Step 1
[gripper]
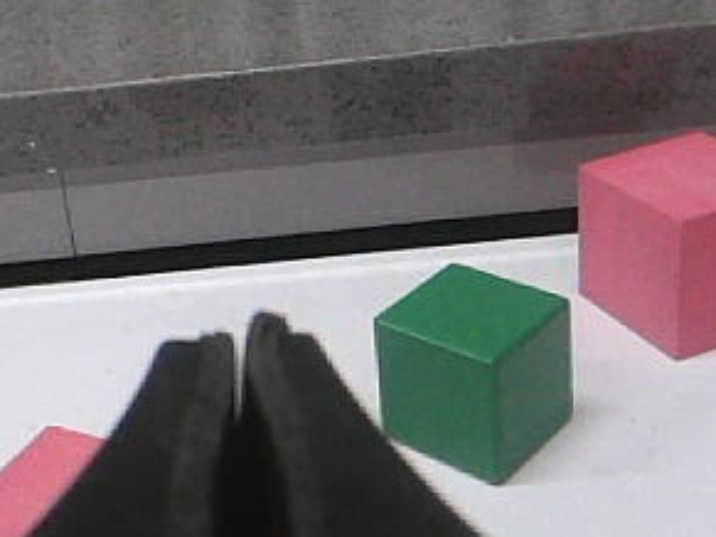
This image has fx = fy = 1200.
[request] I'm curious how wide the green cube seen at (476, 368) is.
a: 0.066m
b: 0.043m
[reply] a
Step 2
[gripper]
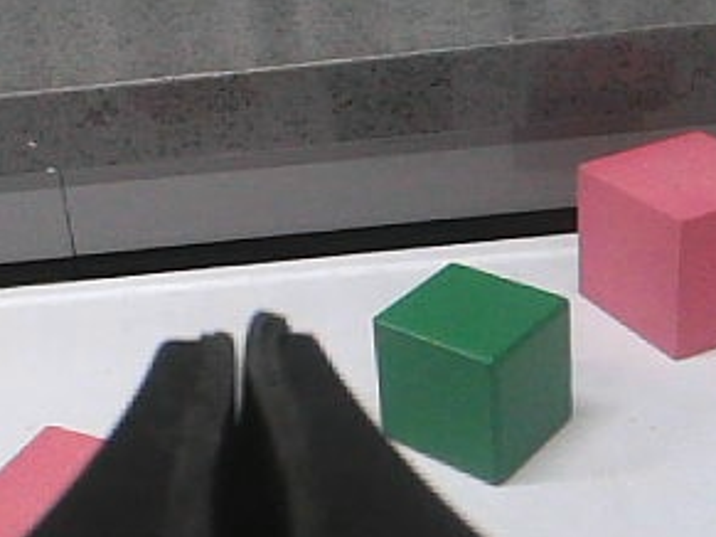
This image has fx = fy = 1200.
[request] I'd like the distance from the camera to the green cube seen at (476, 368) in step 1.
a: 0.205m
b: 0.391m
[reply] b
